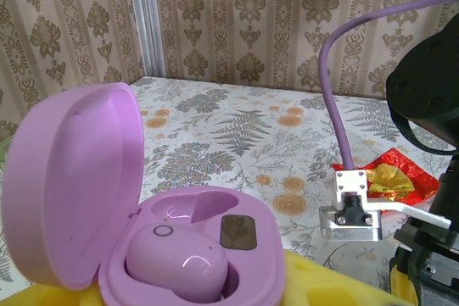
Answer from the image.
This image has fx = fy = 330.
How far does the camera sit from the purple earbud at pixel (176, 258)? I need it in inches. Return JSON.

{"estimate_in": 2.5}

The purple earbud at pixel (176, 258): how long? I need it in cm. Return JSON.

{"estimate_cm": 2.1}

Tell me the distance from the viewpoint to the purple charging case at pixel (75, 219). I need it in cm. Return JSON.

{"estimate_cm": 7.6}

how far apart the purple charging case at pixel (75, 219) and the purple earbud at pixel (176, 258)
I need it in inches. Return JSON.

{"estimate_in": 1.1}

